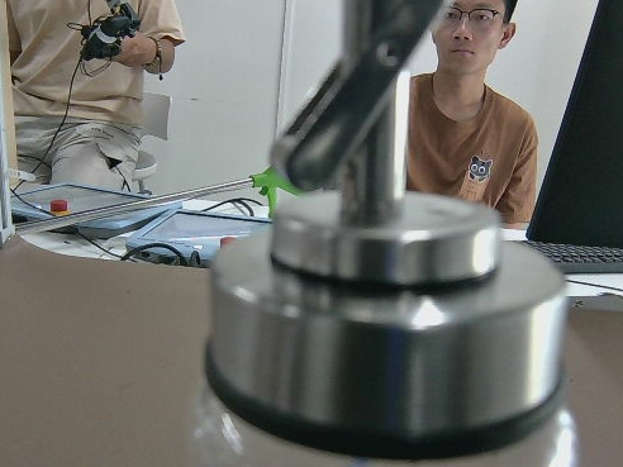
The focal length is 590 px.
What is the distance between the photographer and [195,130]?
2.48 meters

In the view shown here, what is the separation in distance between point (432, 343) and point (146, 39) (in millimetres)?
1650

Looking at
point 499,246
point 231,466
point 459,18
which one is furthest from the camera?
point 459,18

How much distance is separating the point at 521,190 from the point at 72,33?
4.204 feet

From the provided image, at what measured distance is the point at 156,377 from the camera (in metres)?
0.41

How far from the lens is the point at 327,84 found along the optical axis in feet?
0.69

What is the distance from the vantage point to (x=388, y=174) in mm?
213

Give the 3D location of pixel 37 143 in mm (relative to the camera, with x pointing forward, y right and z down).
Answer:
(1581, -743, -244)

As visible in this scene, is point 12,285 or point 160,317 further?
point 12,285

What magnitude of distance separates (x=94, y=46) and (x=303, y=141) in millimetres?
1342

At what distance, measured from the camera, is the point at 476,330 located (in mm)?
210

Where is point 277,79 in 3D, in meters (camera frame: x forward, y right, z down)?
(2.424, -0.138, -0.634)

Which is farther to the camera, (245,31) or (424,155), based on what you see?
(245,31)

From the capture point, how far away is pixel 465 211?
23.4 centimetres

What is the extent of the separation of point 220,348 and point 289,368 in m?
0.04

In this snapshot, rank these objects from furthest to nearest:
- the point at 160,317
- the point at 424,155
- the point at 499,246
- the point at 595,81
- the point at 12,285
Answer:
1. the point at 424,155
2. the point at 595,81
3. the point at 12,285
4. the point at 160,317
5. the point at 499,246

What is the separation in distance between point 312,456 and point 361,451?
0.02 meters

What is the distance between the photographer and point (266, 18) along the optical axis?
7.740 feet

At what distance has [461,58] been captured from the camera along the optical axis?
137.2 centimetres

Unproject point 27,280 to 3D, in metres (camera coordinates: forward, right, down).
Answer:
(0.553, -0.272, 0.045)

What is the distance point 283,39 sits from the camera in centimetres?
238.2

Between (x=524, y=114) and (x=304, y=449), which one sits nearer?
(x=304, y=449)

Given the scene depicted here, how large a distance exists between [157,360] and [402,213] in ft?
0.93
